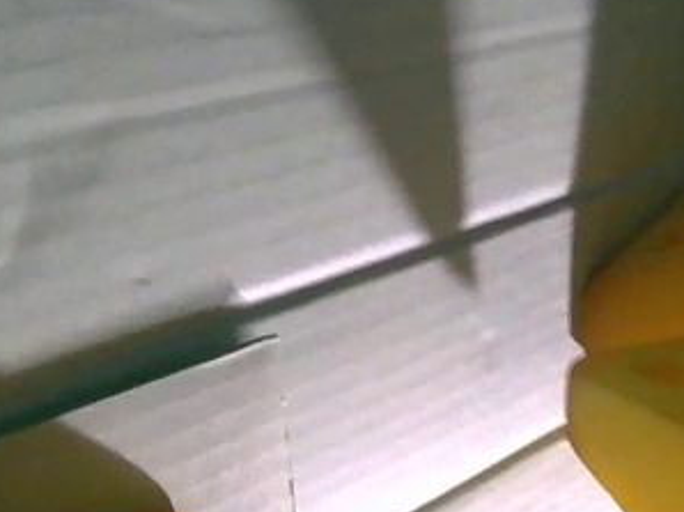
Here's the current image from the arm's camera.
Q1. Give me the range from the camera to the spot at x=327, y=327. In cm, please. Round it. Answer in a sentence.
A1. The spot at x=327, y=327 has a depth from the camera of 10 centimetres.

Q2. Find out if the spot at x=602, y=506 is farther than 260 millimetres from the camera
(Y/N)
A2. N.

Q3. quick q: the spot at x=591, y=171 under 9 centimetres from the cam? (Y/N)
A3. N.

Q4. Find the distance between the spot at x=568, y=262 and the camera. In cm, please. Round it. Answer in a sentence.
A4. The distance between the lens and the spot at x=568, y=262 is 12 centimetres.

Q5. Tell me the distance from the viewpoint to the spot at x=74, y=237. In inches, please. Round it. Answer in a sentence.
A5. In this image, the depth of the spot at x=74, y=237 is roughly 3 inches.

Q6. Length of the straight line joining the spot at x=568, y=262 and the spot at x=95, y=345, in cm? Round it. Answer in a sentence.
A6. The distance from the spot at x=568, y=262 to the spot at x=95, y=345 is 7 centimetres.

